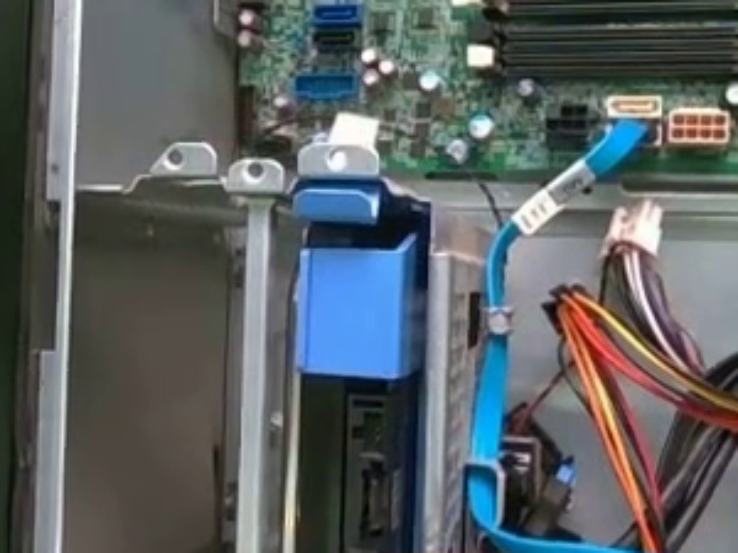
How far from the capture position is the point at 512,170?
336 millimetres

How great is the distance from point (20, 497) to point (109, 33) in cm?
13.4

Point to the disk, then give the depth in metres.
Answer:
(362, 401), 0.206 metres

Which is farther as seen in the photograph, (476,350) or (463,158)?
(463,158)

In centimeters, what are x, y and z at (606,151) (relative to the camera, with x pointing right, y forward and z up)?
(6.9, 28.2, 3.6)

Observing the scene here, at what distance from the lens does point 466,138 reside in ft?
1.112

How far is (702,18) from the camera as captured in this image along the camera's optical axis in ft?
1.041

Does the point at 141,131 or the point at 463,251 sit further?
the point at 141,131

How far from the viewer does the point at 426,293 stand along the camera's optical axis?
0.698 ft

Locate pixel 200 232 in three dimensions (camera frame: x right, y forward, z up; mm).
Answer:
(-59, 338, 15)

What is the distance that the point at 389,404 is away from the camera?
0.205 meters

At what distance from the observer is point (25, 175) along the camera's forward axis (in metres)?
0.202

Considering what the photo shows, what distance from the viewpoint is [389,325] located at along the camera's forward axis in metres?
0.201

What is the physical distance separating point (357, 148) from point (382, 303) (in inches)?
1.27

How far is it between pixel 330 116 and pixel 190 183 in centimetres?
13.2

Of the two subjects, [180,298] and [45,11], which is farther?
[180,298]

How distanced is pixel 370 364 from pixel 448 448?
0.108 feet

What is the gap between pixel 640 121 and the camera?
1.048 feet
